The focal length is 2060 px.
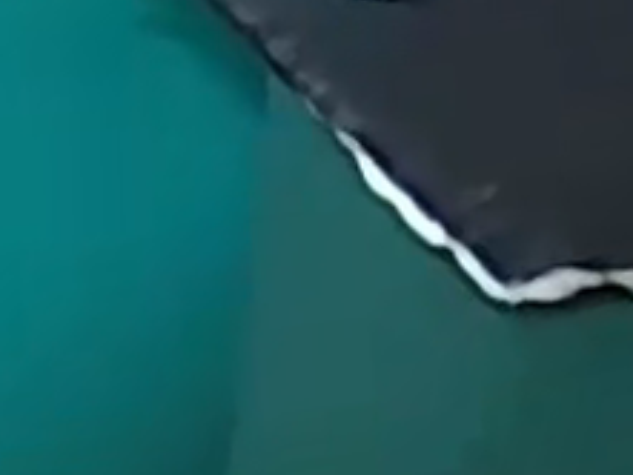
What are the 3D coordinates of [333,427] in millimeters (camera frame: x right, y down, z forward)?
(3, 32, 355)

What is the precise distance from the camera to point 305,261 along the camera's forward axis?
37.2 cm

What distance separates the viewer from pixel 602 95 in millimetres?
390

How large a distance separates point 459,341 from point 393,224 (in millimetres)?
26

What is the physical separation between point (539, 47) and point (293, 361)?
8.4 cm

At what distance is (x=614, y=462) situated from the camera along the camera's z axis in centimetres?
35.2

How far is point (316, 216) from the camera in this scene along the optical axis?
376mm

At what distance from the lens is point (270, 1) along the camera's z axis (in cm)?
40.3

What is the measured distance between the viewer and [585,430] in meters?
0.355

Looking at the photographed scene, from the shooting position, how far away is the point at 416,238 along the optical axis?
0.372m

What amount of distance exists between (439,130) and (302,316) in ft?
0.153

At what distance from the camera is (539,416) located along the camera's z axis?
357 mm

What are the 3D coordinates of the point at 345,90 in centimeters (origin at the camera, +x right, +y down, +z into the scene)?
(0.5, -2.8, 39.1)

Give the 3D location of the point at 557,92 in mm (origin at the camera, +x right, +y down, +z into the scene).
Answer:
(46, -27, 391)

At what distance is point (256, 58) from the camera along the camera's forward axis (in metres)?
0.396
